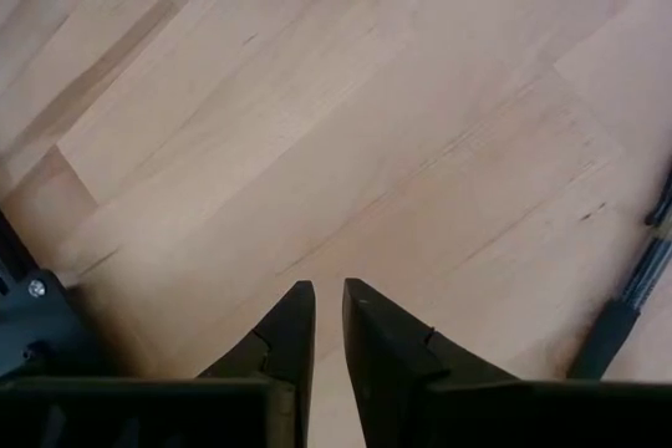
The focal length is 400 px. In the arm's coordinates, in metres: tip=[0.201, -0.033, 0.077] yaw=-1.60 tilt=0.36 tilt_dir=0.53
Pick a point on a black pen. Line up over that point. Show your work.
Black pen: pixel (607, 335)
Where the gripper would land: (338, 259)
Offset right in the picture ~ 0.113 m
Offset up in the picture ~ -0.029 m
Picture right, in the arm's axes = (cos(yaw), sin(yaw)) = (cos(-1.60), sin(-1.60)) = (-0.029, -1.000)
Picture up, in the arm's axes = (-sin(yaw), cos(yaw)) = (1.000, -0.029)
Move = offset right * picture right + offset up * picture up = 0.113 * (-0.029, -1.000) + (-0.029) * (1.000, -0.029) = (-0.032, -0.112) m
New position = tip + move = (0.201, -0.033) + (-0.032, -0.112) = (0.169, -0.145) m
Distance to move = sqrt((-0.032)**2 + (-0.112)**2) = 0.116 m
Already lined up (within 0.02 m)? 0.116 >= 0.02, so no
